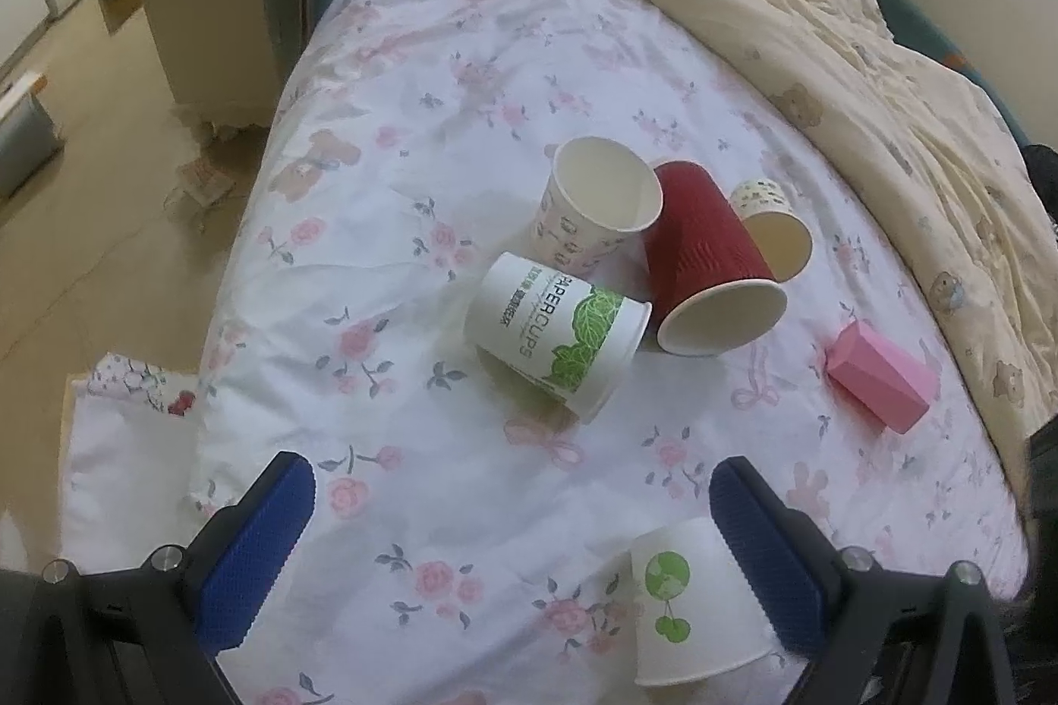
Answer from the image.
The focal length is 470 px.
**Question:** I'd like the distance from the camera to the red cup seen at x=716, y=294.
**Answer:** 244 mm

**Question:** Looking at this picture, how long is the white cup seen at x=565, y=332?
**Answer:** 83 mm

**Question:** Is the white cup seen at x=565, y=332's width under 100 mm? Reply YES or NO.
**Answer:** YES

